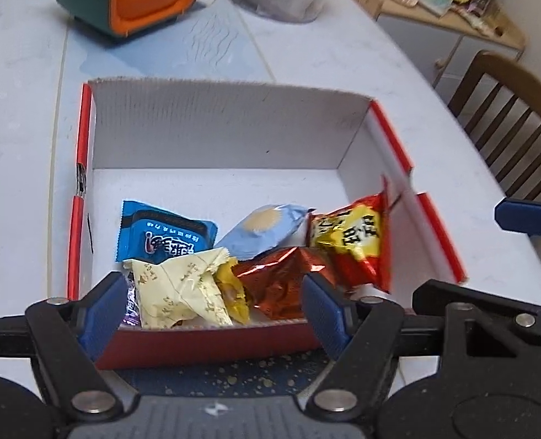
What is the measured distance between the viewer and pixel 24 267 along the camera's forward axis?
30.3 centimetres

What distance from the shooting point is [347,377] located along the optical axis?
6.9 cm

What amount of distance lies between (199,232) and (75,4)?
383 mm

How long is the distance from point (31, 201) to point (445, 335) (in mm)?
366

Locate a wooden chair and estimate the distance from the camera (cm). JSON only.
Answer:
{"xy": [522, 122], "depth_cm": 93.2}

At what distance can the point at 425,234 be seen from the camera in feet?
1.08

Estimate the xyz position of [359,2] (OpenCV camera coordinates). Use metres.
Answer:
(0.215, -0.479, 0.824)

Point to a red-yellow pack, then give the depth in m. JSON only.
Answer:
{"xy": [355, 244], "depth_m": 0.332}

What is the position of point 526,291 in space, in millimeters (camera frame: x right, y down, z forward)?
(332, 99, 453)

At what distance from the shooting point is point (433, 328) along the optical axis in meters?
0.09

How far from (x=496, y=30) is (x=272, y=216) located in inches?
41.76

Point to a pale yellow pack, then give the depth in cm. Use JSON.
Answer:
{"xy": [177, 291], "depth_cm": 27.8}

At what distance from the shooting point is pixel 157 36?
54.6 cm

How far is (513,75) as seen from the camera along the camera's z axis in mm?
879

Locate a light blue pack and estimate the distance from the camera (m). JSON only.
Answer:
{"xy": [264, 225], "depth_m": 0.355}

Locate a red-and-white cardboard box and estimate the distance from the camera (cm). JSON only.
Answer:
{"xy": [219, 122], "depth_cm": 37.6}

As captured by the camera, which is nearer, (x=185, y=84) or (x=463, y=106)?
(x=185, y=84)

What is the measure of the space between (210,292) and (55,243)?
0.15 m

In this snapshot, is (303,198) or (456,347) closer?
(456,347)

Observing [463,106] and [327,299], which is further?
[463,106]

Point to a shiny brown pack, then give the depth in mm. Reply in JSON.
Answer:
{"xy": [277, 283], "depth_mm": 313}

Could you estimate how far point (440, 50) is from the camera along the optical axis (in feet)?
3.04

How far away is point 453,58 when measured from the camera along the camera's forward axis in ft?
3.14
